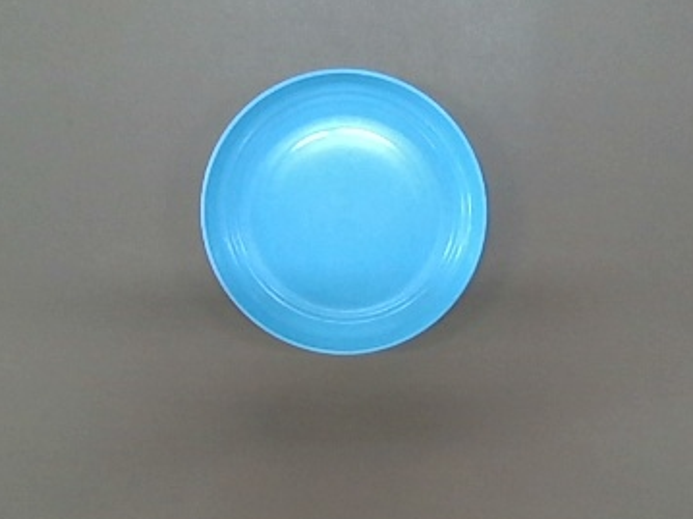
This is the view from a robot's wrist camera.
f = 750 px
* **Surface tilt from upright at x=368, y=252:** 87 deg
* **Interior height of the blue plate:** 2cm
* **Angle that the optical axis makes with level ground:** 81 deg
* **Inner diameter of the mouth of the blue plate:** 18cm
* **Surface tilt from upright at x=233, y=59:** 90 deg
